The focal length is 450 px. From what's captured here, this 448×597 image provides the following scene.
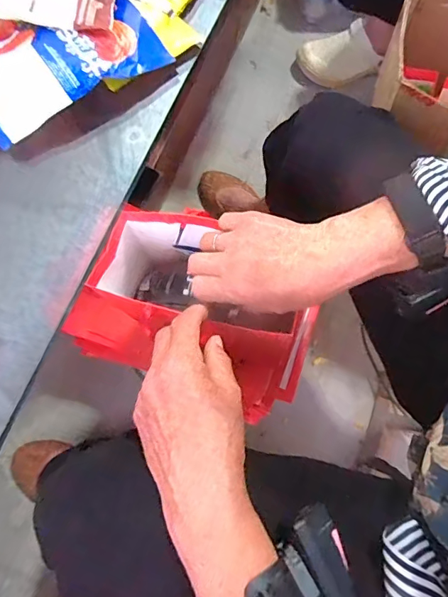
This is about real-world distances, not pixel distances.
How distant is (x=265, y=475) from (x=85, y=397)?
21.35 inches

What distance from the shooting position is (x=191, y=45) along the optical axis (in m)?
0.434

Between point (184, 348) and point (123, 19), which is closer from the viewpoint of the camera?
point (184, 348)

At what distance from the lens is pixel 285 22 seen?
1.000 metres

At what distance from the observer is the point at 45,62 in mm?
400

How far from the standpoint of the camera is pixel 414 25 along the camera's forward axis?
28.16 inches

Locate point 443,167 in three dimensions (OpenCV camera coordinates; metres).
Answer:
(0.162, -0.096, 0.315)

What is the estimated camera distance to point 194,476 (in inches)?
11.66

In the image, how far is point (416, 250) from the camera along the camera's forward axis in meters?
0.321

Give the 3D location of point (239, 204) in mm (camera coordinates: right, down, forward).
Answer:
(30, -178, 836)

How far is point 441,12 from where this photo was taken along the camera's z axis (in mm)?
685

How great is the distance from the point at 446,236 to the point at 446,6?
1.976 feet

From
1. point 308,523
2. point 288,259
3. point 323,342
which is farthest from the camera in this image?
point 323,342

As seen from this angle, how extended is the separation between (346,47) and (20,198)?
77.2 cm

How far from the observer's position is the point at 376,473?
0.466 m

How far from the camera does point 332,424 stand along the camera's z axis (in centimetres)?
79.5

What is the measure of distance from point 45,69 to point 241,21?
776 millimetres

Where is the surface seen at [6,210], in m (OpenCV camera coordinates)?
(-0.201, -0.083, 0.431)

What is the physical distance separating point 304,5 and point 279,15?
0.064m

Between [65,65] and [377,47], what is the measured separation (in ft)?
2.431

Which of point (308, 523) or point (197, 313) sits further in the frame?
point (197, 313)

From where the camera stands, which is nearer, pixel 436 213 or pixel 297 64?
pixel 436 213

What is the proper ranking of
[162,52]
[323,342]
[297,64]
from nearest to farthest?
1. [162,52]
2. [323,342]
3. [297,64]
